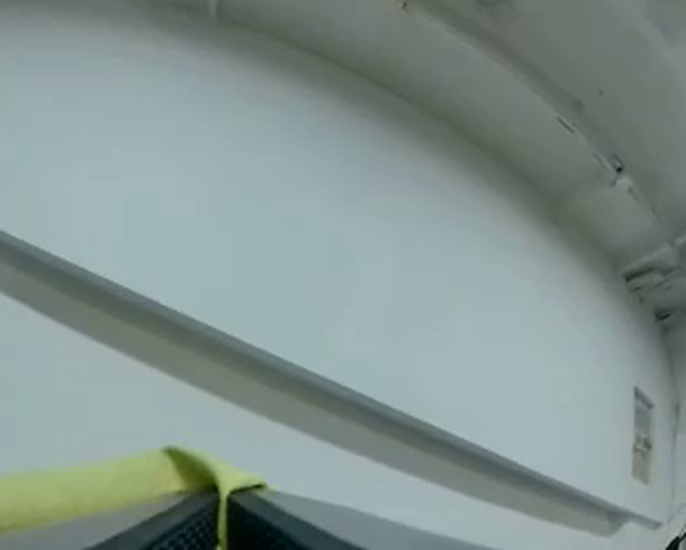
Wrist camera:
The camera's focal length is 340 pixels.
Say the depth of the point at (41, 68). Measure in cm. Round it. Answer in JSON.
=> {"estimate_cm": 93}
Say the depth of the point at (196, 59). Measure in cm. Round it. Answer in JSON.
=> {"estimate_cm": 128}
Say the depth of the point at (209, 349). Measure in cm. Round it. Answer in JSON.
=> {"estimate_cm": 95}
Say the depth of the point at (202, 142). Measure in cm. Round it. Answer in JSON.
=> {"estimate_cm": 109}
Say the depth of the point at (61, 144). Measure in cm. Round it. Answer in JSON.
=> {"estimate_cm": 84}
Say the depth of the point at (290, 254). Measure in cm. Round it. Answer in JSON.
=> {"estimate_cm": 105}
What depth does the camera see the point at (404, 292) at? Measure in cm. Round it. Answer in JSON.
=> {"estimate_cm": 120}
